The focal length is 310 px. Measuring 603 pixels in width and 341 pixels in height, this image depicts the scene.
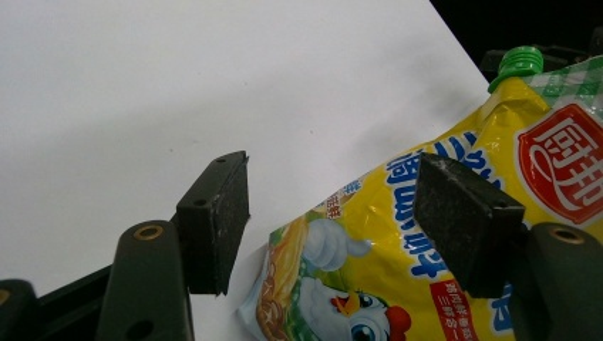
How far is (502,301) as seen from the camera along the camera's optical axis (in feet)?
0.344

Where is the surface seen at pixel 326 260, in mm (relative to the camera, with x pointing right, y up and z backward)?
(12, -44, -149)

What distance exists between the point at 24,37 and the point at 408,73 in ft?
1.272

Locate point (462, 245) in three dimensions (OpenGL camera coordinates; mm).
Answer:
(41, -19, -78)

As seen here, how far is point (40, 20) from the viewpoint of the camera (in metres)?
0.203

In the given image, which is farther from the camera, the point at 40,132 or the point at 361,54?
the point at 361,54

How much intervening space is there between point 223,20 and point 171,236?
26.7cm

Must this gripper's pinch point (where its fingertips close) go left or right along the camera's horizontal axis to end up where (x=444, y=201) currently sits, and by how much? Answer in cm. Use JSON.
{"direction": "right", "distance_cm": 3.0}

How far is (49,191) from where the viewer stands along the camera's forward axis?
0.170m

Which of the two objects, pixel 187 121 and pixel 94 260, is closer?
pixel 94 260

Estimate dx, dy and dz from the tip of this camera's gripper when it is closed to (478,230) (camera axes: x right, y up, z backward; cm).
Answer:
(3.1, -1.2, 4.0)

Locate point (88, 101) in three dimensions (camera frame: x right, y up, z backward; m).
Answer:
(-0.138, 0.045, -0.198)

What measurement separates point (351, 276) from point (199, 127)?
0.157 m

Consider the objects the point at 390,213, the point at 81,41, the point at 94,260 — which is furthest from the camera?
the point at 81,41

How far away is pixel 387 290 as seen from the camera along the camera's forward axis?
13.1 centimetres

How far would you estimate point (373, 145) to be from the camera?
0.322 meters

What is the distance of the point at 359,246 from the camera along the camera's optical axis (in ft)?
0.462

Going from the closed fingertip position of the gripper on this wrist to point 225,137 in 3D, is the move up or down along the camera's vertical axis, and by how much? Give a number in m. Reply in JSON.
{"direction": "up", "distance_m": 0.028}

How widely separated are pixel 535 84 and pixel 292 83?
207 millimetres

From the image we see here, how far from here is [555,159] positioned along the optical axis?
110 mm

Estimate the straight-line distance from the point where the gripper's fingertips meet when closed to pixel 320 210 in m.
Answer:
0.062

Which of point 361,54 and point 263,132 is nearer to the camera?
point 263,132

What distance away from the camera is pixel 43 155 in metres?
0.175

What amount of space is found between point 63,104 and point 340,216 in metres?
0.183

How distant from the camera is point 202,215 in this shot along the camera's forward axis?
0.071 m

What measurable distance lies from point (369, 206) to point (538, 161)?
69mm

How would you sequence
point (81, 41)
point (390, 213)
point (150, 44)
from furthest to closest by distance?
point (150, 44)
point (81, 41)
point (390, 213)
